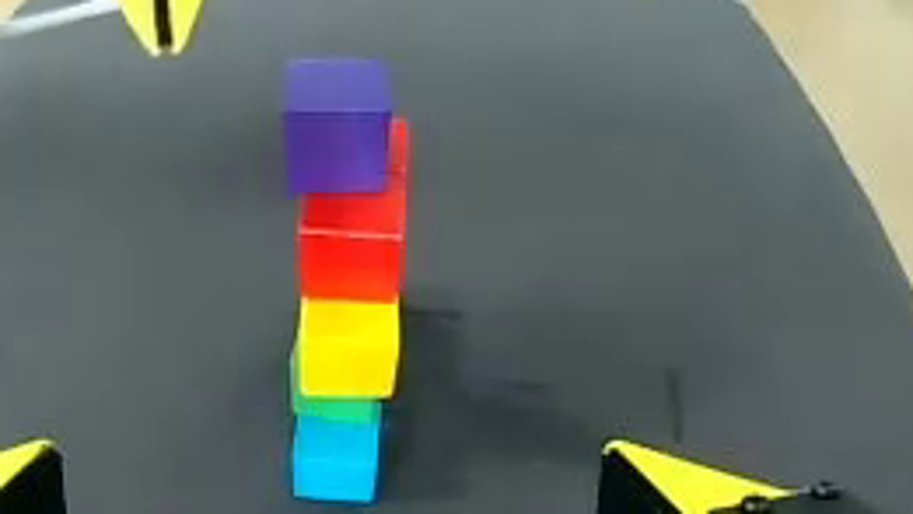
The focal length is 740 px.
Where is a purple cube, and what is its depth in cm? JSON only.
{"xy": [334, 124], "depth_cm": 20.6}
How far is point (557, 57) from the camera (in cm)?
54.5
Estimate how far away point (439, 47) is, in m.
0.550
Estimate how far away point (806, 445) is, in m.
0.280
